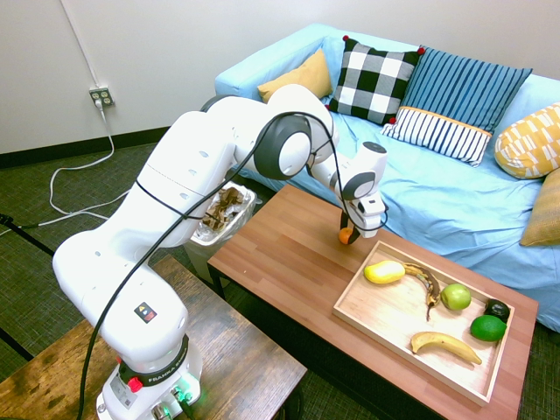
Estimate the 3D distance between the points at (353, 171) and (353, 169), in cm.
0.9
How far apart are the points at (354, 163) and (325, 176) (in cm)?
8.3
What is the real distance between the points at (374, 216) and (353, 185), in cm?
16.2
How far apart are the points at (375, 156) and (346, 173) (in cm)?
9.1
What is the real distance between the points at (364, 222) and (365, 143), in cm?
23.1
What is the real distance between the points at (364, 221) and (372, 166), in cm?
18.1
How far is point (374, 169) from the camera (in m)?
0.922
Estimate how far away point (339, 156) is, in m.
0.718
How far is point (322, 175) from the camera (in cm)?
93.7
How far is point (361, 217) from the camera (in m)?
1.035
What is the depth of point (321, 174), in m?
0.939
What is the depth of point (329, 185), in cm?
93.5
